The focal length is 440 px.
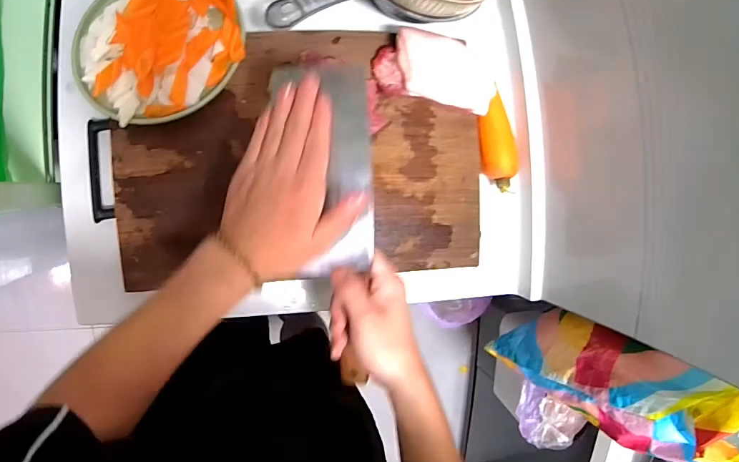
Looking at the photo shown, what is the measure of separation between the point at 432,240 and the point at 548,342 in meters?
0.22

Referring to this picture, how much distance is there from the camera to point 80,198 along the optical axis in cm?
43.9

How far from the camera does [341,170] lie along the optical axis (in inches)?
15.04

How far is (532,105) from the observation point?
55.4 cm

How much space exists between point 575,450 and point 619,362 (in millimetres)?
540

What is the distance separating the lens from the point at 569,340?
52.6 centimetres

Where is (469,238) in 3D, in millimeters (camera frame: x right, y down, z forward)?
(132, 8, 568)

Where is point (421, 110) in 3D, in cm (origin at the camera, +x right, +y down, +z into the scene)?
(6.8, -14.7, 52.9)

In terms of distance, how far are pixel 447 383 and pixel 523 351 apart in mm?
1015

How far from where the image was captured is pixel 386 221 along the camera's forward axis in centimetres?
53.2

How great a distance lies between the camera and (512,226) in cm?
58.8

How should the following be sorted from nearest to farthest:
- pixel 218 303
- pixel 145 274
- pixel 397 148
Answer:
pixel 218 303, pixel 145 274, pixel 397 148

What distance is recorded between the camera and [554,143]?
0.59m

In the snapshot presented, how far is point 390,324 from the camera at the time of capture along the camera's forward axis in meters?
0.38

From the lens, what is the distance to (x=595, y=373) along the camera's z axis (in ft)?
1.46

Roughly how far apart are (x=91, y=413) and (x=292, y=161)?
259mm

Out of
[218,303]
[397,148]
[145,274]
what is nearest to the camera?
[218,303]

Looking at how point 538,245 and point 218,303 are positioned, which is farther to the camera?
point 538,245

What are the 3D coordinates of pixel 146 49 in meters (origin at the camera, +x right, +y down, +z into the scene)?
(-0.219, -0.195, 0.388)

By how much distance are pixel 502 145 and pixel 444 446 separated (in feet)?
1.20

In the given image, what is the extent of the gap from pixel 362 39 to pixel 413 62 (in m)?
0.08

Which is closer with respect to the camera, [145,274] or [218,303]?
[218,303]
